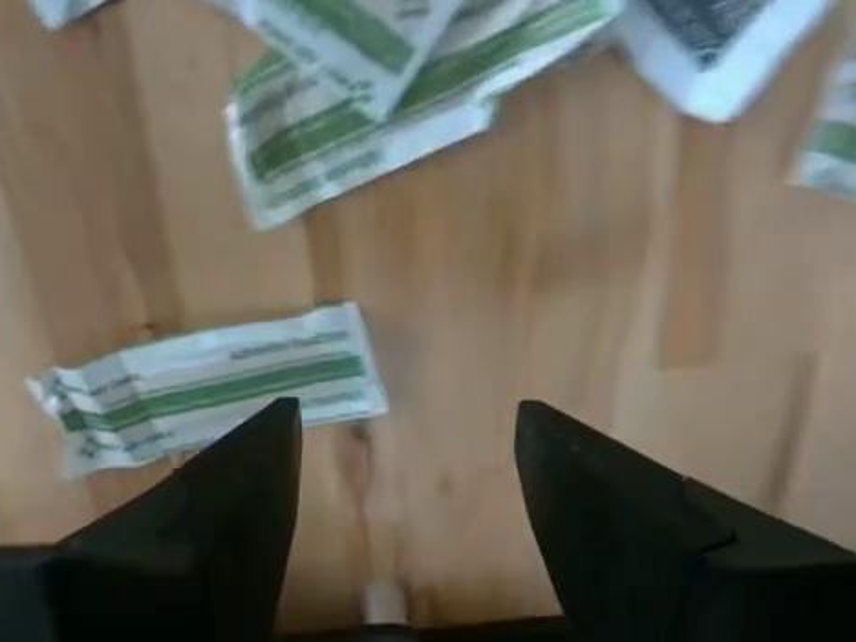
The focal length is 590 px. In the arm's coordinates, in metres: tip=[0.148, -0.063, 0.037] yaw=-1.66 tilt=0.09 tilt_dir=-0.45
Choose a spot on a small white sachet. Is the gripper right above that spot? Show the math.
Small white sachet: pixel (708, 48)
Going straight down, the gripper lands at: (399, 365)
Offset right in the picture ≈ 0.066 m
Offset up in the picture ≈ 0.073 m
Picture right, in the arm's axes = (cos(yaw), sin(yaw)) = (cos(-1.66), sin(-1.66)) = (-0.089, -0.996)
Picture up, in the arm's axes = (-sin(yaw), cos(yaw)) = (0.996, -0.089)
Move = offset right · picture right + offset up · picture up = 0.066 · (-0.089, -0.996) + 0.073 · (0.996, -0.089) = (0.067, -0.072) m
New position = tip + move = (0.148, -0.063) + (0.067, -0.072) = (0.215, -0.135) m
Length of the move = √(0.067² + (-0.072)²) = 0.098 m
Lined up (within 0.02 m)? 0.098 ≥ 0.02, so no
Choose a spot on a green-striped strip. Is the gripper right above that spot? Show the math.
Green-striped strip: pixel (227, 392)
Going straight down, the gripper lands at: (399, 365)
Offset right in the picture ≈ -0.044 m
Offset up in the picture ≈ -0.007 m
Picture right, in the arm's axes = (cos(yaw), sin(yaw)) = (cos(-1.66), sin(-1.66)) = (-0.089, -0.996)
Picture up, in the arm's axes = (-sin(yaw), cos(yaw)) = (0.996, -0.089)
Move = offset right · picture right + offset up · picture up = -0.044 · (-0.089, -0.996) + (-0.007) · (0.996, -0.089) = (-0.003, 0.044) m
New position = tip + move = (0.148, -0.063) + (-0.003, 0.044) = (0.145, -0.019) m
Length of the move = √((-0.003)² + 0.044²) = 0.044 m
Lined up (within 0.02 m)? 0.044 ≥ 0.02, so no
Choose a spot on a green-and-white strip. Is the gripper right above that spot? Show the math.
Green-and-white strip: pixel (147, 403)
Going straight down, the gripper lands at: (399, 365)
Offset right in the picture ≈ -0.064 m
Offset up in the picture ≈ -0.009 m
Picture right, in the arm's axes = (cos(yaw), sin(yaw)) = (cos(-1.66), sin(-1.66)) = (-0.089, -0.996)
Picture up, in the arm's axes = (-sin(yaw), cos(yaw)) = (0.996, -0.089)
Move = offset right · picture right + offset up · picture up = -0.064 · (-0.089, -0.996) + (-0.009) · (0.996, -0.089) = (-0.003, 0.065) m
New position = tip + move = (0.148, -0.063) + (-0.003, 0.065) = (0.145, 0.002) m
Length of the move = √((-0.003)² + 0.065²) = 0.065 m
Lined up (within 0.02 m)? 0.065 ≥ 0.02, so no
